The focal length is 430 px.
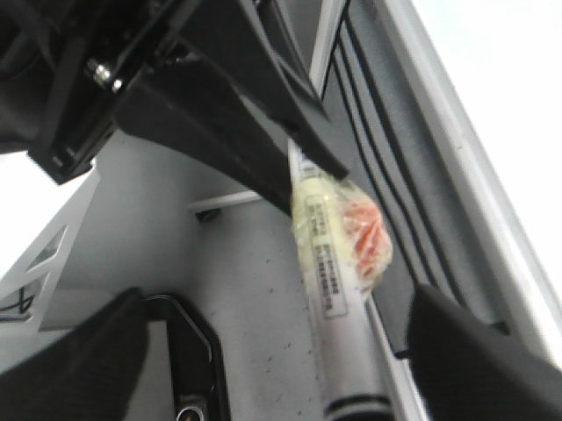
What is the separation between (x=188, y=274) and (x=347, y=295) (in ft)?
3.461

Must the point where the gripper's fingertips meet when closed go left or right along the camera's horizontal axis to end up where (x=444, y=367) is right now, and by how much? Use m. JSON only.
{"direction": "right", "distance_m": 0.034}

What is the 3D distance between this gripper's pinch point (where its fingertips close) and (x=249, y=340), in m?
0.992

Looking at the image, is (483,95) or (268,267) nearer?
(483,95)

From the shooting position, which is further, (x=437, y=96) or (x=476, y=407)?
(x=437, y=96)

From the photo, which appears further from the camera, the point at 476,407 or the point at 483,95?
the point at 483,95

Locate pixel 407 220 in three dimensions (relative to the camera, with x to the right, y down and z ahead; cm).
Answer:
(13.4, 2.1, 47.2)

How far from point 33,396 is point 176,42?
102 millimetres

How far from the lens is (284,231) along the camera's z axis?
3.861 feet

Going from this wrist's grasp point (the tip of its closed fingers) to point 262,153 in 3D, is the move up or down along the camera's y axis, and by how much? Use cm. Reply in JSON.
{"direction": "up", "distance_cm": 4.9}

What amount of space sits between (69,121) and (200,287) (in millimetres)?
985

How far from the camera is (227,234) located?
1163 millimetres

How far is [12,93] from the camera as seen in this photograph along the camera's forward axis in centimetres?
15.5

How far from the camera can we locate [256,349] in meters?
1.049

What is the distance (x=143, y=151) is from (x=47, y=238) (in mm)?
871

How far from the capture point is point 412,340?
114 mm

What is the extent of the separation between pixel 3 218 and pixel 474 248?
425mm

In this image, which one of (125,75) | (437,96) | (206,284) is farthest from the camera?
(206,284)

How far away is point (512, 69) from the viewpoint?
27.8cm

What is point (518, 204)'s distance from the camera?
0.275 m

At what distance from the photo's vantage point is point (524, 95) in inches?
10.72

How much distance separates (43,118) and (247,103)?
0.242ft

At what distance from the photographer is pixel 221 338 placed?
3.457ft

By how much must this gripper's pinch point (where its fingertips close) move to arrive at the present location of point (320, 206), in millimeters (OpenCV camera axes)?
(10, -30, 8)

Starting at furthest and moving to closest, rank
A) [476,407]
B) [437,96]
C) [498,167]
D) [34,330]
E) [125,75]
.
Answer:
[34,330] > [437,96] > [498,167] > [125,75] > [476,407]

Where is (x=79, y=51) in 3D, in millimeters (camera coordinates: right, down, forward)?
(-60, -44, 127)

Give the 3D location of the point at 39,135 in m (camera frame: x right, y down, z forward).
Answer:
(-0.090, -0.024, 0.161)
